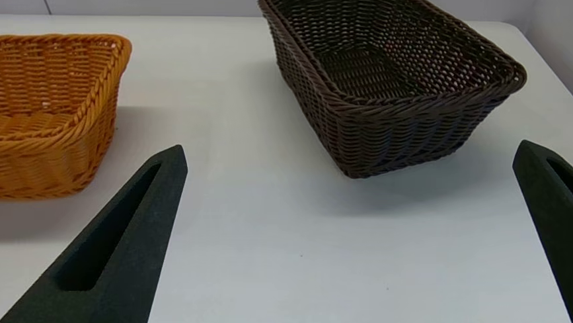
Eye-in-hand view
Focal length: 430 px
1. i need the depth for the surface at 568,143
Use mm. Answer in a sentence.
The surface at 568,143 appears at a camera distance of 440 mm.
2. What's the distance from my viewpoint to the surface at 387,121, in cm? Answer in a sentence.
From the lens, the surface at 387,121 is about 34.0 cm away.
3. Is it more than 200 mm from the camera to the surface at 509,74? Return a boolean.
true
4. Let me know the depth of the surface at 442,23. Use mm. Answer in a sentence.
The range from the camera to the surface at 442,23 is 465 mm.
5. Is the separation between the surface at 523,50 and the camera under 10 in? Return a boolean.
false
